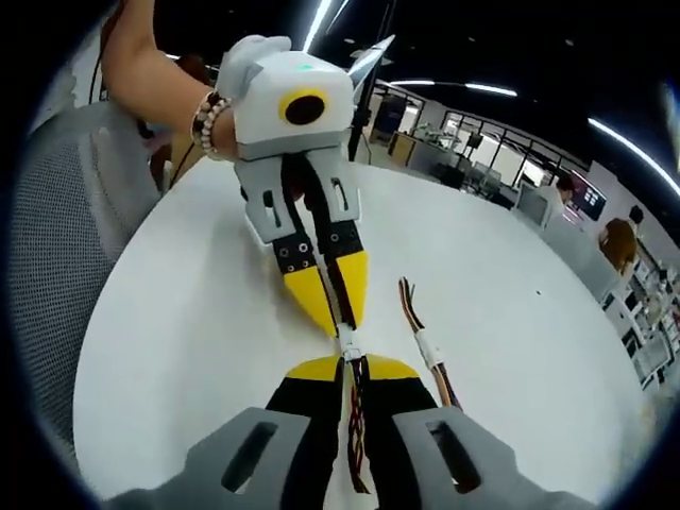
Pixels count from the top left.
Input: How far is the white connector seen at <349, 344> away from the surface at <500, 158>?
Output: 655.6 cm
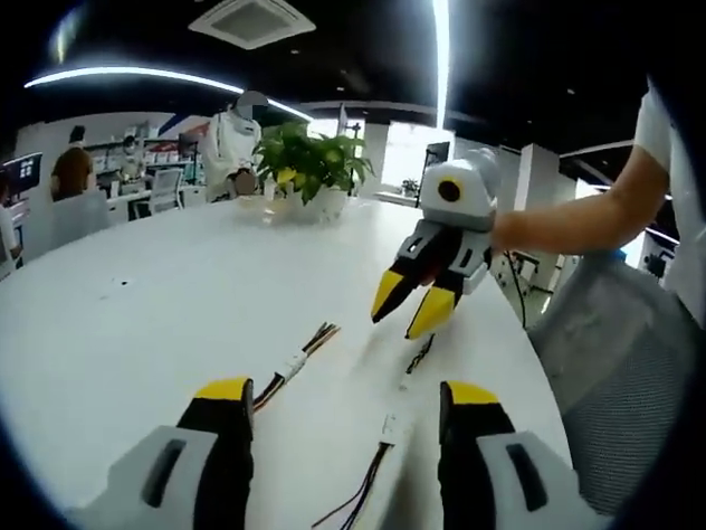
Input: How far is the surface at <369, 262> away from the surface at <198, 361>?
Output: 35.1 cm
